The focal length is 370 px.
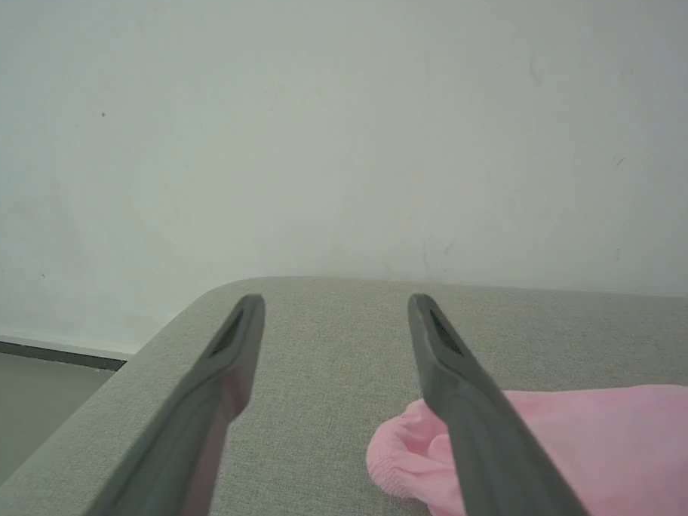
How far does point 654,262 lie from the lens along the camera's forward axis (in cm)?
49.3

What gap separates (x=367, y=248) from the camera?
1.943ft

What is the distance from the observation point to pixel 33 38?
0.54 m

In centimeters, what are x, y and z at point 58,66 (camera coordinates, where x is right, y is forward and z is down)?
(-42.9, 55.6, -28.8)

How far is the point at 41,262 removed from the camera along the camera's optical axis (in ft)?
2.50

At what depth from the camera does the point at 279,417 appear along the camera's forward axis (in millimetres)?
259

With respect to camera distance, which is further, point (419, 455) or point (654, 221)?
point (654, 221)

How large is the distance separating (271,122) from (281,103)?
3.1 centimetres

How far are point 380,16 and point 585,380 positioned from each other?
1.450ft

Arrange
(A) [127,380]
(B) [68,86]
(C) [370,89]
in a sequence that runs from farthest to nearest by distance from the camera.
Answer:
(B) [68,86] > (C) [370,89] > (A) [127,380]

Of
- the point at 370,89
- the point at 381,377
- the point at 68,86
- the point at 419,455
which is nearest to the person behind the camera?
the point at 419,455

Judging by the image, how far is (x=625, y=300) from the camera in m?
0.38

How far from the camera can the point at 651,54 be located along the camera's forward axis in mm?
399

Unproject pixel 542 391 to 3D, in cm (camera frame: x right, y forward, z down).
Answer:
(14.2, 25.3, 9.5)

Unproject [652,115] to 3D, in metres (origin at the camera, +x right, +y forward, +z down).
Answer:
(0.364, 0.424, -0.169)

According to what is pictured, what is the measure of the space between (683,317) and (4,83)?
0.96 m

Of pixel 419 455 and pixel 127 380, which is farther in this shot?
pixel 127 380

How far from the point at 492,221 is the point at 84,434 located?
0.52 m

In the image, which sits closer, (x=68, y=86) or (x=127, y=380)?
(x=127, y=380)

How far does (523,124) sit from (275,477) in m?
0.47

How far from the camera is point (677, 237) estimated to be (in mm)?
471

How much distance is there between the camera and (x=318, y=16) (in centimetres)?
46.1

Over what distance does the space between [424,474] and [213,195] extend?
54.6 centimetres
